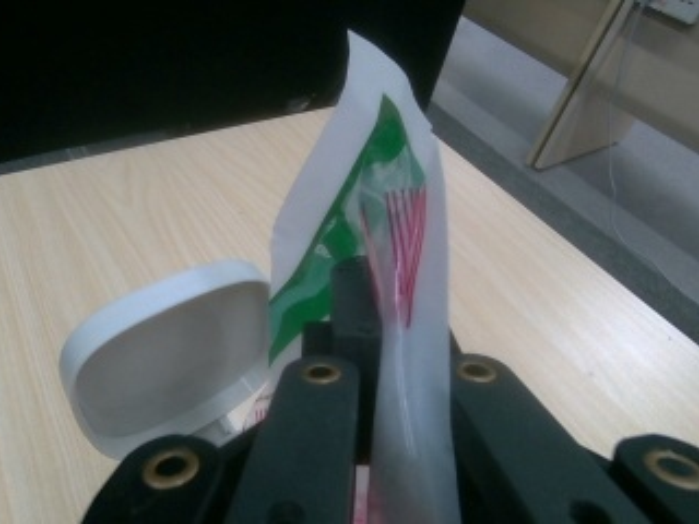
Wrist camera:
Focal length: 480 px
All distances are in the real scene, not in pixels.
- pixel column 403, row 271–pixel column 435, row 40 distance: 1.288 m
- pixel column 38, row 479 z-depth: 0.252 m
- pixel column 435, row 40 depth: 1.221 m
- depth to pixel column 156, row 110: 0.826 m
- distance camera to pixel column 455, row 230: 0.463 m
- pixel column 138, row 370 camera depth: 0.147 m
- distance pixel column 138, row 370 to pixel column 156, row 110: 0.794 m
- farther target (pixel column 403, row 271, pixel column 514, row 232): Pixel column 514, row 232
